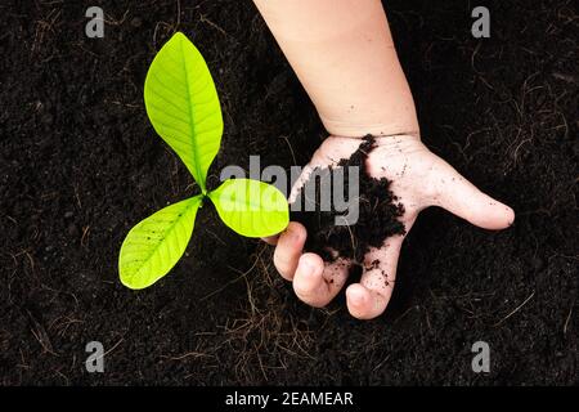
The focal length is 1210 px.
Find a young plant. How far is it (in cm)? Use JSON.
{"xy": [196, 148], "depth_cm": 57.2}
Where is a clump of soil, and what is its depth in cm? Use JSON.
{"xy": [368, 218], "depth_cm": 57.5}
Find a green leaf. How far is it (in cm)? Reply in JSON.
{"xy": [184, 104], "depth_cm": 56.2}
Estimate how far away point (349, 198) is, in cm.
57.8
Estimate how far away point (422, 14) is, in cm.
62.2
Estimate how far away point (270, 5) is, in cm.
54.9
